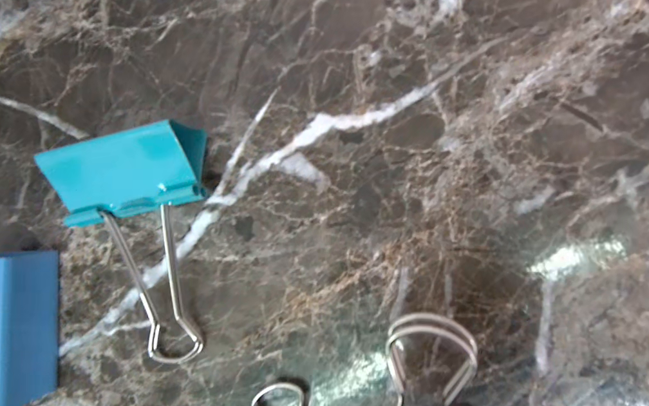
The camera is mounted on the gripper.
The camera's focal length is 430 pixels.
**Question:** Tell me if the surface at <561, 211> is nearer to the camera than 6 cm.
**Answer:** no

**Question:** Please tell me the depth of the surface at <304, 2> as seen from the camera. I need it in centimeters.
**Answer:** 16.6 cm

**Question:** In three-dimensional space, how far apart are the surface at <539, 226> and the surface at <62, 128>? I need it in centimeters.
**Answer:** 18.7 cm

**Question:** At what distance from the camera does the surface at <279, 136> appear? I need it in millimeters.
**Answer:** 170 mm

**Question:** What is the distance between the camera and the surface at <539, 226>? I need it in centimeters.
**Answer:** 13.8 cm

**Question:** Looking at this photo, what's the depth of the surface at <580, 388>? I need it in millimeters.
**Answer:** 135 mm

